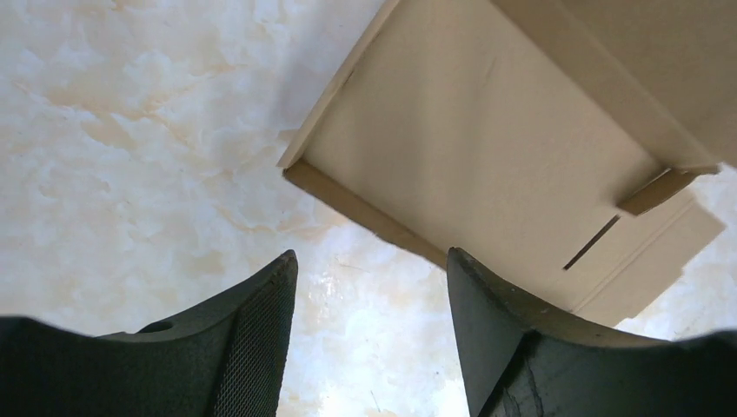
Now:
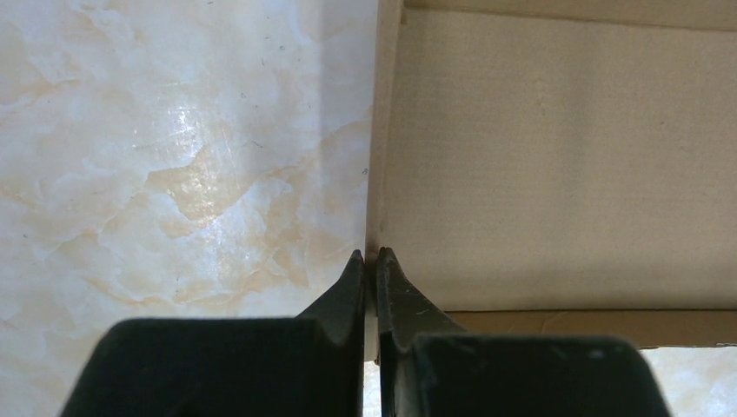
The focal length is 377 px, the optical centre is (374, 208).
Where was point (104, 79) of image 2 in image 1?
[264, 65]
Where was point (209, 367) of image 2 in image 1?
on the gripper
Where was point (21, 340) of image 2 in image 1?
[154, 255]
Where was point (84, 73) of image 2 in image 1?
[252, 60]
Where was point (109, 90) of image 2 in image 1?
[266, 73]
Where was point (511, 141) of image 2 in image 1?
[516, 129]
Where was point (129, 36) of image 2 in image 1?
[287, 40]
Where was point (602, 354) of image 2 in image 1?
on the gripper
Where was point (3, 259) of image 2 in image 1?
[160, 187]
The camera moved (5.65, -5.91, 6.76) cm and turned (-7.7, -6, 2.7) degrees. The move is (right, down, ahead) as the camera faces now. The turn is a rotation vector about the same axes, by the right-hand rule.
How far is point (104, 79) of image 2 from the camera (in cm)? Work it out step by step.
Match in image 1: (264, 65)
Lens distortion: small
Without the rotation = (264, 65) rotated by (7.7, 6, -2.7) degrees = (292, 13)
Shift in x = 292 - 104 = 188 px
Pixels from centre = 292 - 374 = -82 px
Depth = (focal length × move right - pixels from centre × move ahead) / shift = (377 × 5.65 - (-82) × 6.76) / 188 = (2130.05 - (-554.32)) / 188 = 2684.37 / 188 = 14.3 cm
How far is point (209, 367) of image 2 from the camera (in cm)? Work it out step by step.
Match in image 1: it moves with the camera, so can't triangulate
Depth ≈ 3.1 cm
